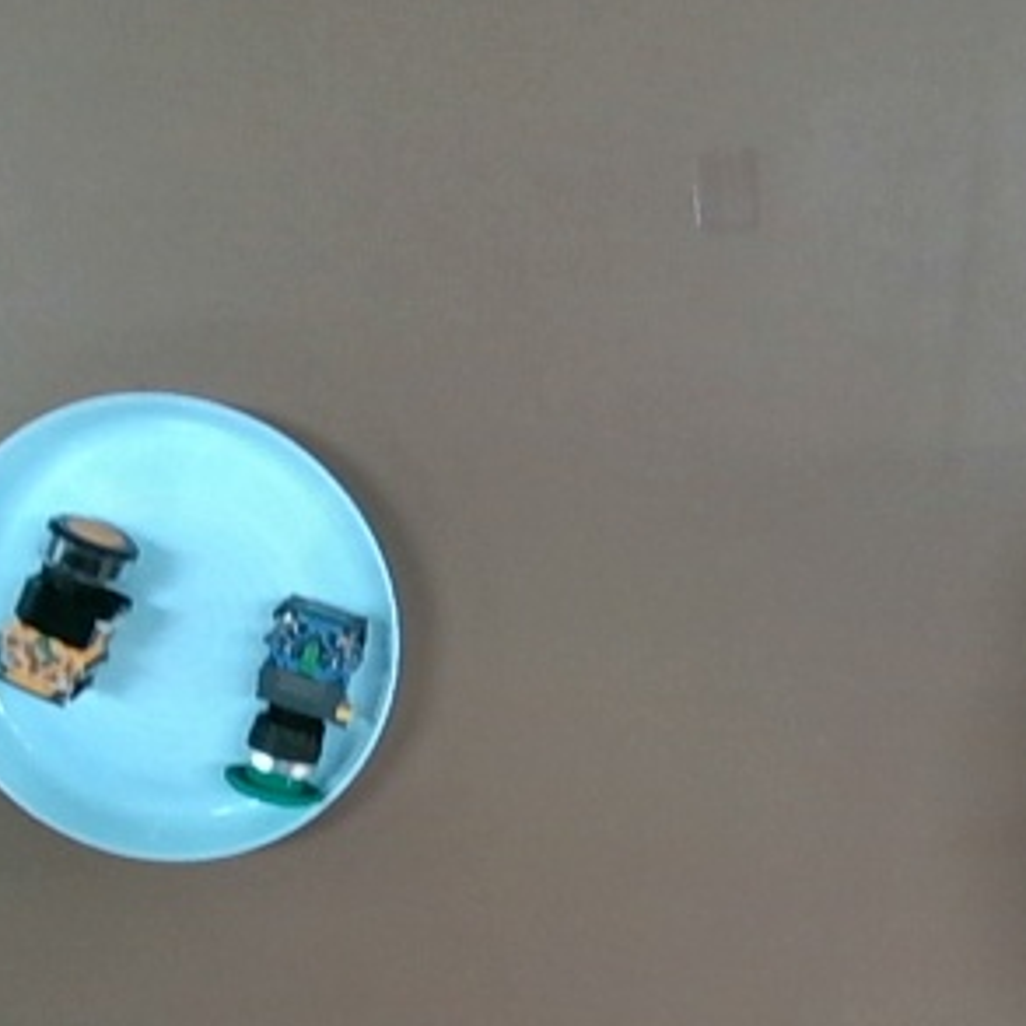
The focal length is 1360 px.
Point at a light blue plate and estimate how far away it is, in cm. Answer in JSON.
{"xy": [236, 516], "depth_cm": 53.5}
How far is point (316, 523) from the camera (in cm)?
53.5
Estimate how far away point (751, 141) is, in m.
0.51
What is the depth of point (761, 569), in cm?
54.5
